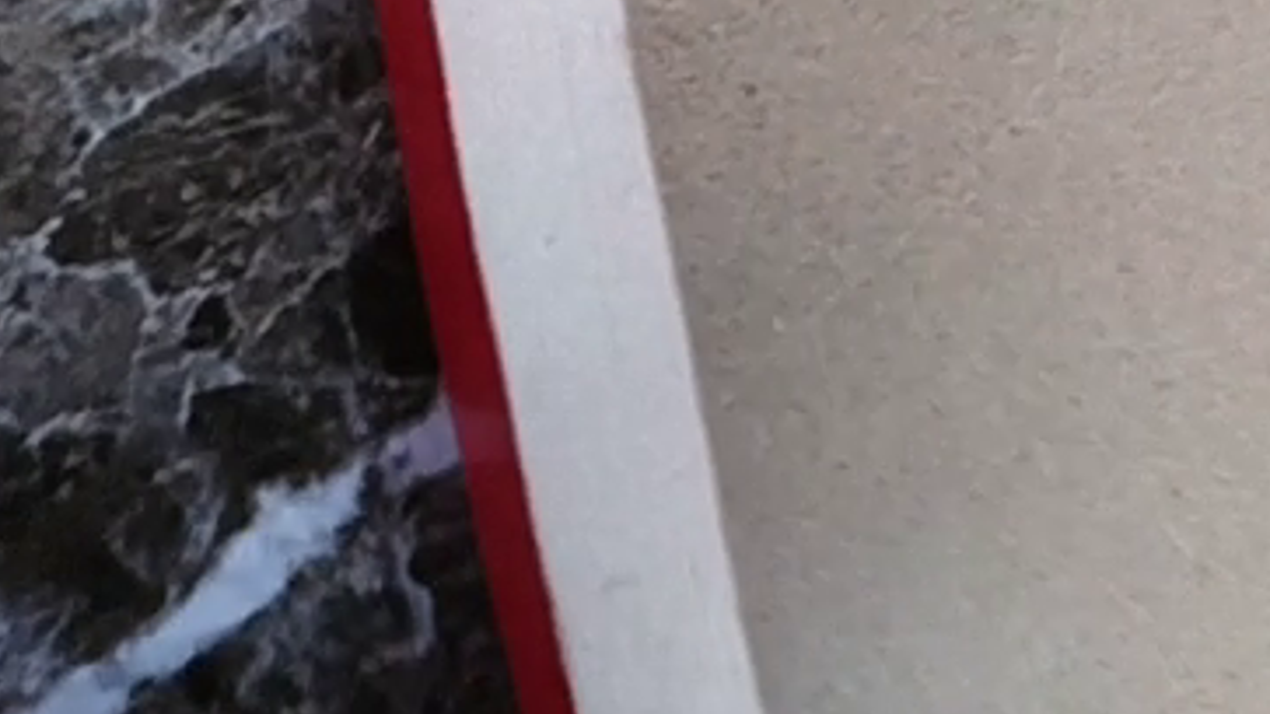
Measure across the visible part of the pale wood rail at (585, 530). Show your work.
Actual span: about 2.2 cm
Edge pixels: (480, 552), (720, 504)
Apparent span = sqrt((720 - 480)^2 + (552 - 504)^2) = 245 px
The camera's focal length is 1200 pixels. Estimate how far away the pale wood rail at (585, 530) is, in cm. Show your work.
Depth = focal length * actual span / apparent span = 1200 * 2.2 / 245 = 10.8 cm
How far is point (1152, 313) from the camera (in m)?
0.137
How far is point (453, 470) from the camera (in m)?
0.106
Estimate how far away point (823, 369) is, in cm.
11.8
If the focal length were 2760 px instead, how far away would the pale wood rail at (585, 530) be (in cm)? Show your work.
Depth = focal length * actual span / apparent span = 2760 * 2.2 / 245 = 24.8 cm
